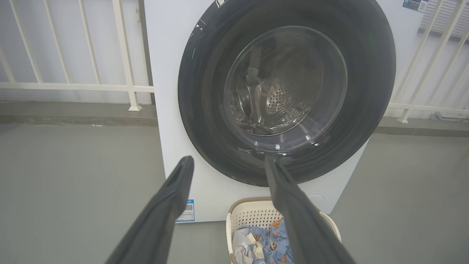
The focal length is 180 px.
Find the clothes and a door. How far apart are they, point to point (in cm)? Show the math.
Clothes: pixel (271, 242), depth ≈ 52.7 cm
Door: pixel (205, 110), depth ≈ 39.8 cm
Difference across the image ≈ 41.3 cm
Depth difference = 52.7 - 39.8 = 12.9 cm
Distance = √(difference across the image² + depth difference²) = √(41.3² + 12.9²) = 43.3 cm
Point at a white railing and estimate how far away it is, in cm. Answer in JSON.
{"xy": [73, 86], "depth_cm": 103.9}
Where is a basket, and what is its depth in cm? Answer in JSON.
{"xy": [246, 219], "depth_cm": 57.2}
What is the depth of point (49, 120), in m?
1.06
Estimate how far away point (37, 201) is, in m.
0.62
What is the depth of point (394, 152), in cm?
115.4
